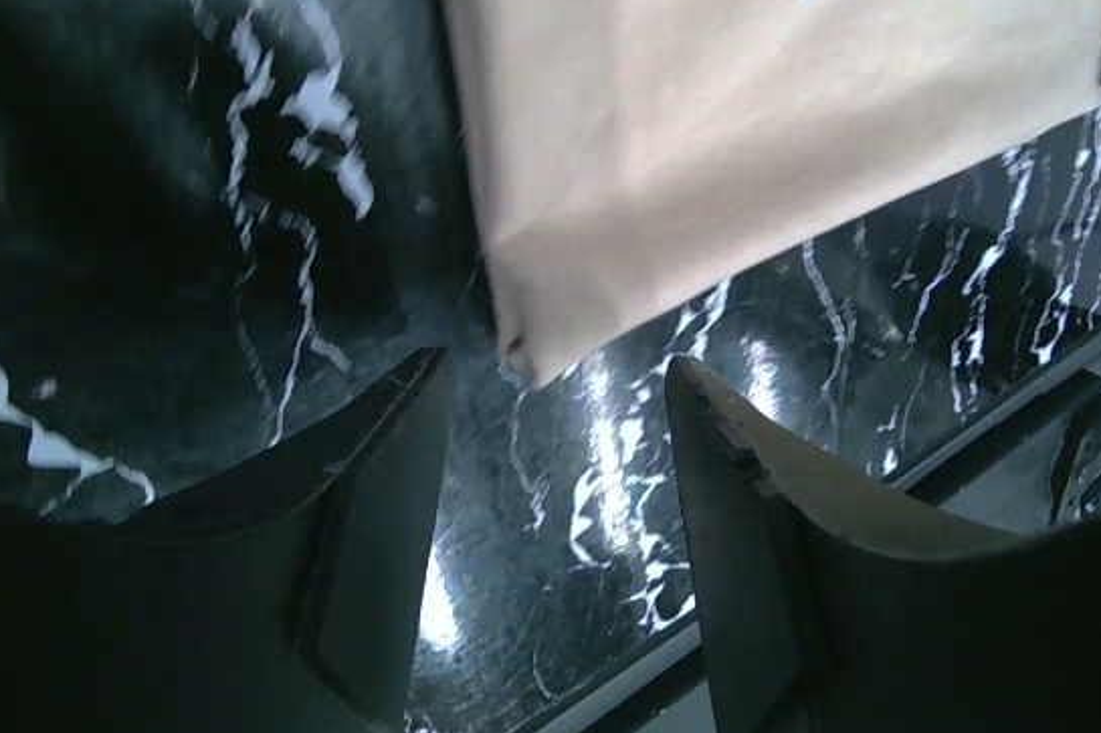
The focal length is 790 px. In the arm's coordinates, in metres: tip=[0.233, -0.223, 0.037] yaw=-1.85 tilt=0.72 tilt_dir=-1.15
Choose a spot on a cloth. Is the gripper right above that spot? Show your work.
Cloth: pixel (752, 9)
Going straight down, the gripper lands at: (508, 335)
Gap right in the image ≈ 0.056 m
Gap up in the image ≈ 0.062 m
Image right, in the arm's axes = (cos(yaw), sin(yaw)) = (cos(-1.85), sin(-1.85)) = (-0.276, -0.961)
Image up, in the arm's axes = (-sin(yaw), cos(yaw)) = (0.961, -0.276)
Move = gap right * image right + gap up * image up = 0.056 * (-0.276, -0.961) + 0.062 * (0.961, -0.276) = (0.044, -0.071) m
Target = tip + move = (0.233, -0.223) + (0.044, -0.071) = (0.277, -0.294) m
Distance to move = sqrt(0.044^2 + (-0.071)^2) = 0.084 m
Lined up (within 0.02 m)? 0.084 >= 0.02, so no
